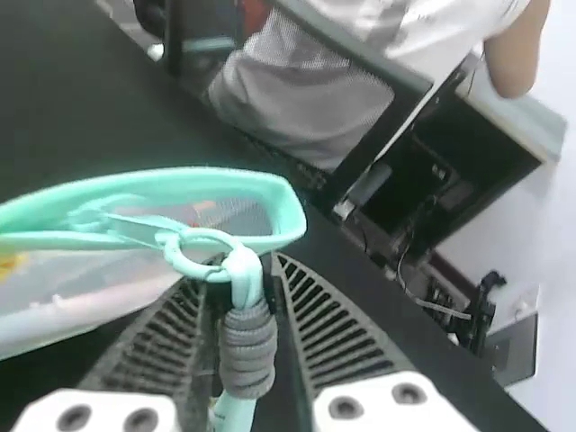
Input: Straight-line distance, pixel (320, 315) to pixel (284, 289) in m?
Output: 0.016m
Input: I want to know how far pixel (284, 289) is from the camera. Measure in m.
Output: 0.111m
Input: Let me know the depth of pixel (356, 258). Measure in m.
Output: 0.468m
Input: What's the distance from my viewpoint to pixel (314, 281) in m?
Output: 0.113m
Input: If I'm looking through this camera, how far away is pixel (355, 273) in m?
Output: 0.454m
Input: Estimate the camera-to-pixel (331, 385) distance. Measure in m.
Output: 0.081m
